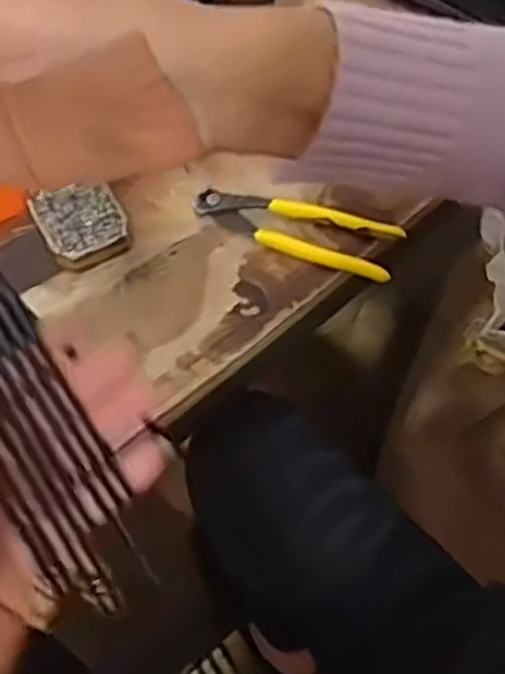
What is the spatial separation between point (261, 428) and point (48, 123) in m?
0.381

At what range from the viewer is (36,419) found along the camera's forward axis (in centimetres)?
28.6

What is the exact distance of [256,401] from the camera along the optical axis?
59.9 cm

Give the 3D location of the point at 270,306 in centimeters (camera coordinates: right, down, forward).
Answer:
(1.4, -2.3, 56.6)

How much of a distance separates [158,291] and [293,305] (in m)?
0.102

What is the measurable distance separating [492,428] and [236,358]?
0.290 meters

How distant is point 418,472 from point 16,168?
24.29 inches

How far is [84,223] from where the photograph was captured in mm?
594

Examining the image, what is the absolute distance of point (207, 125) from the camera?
24.4 cm

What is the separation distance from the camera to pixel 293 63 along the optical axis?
23.5 cm

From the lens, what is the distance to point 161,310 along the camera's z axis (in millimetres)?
572

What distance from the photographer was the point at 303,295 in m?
0.573

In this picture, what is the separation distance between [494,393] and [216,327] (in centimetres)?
25.2

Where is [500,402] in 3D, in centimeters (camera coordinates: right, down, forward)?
(21.0, 5.4, 65.3)

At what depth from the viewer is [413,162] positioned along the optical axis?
0.276 metres

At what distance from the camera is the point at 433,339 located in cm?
82.6

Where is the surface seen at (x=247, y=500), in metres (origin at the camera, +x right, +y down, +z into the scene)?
(-0.003, 0.119, 0.595)

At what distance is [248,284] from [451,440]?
11.43 inches
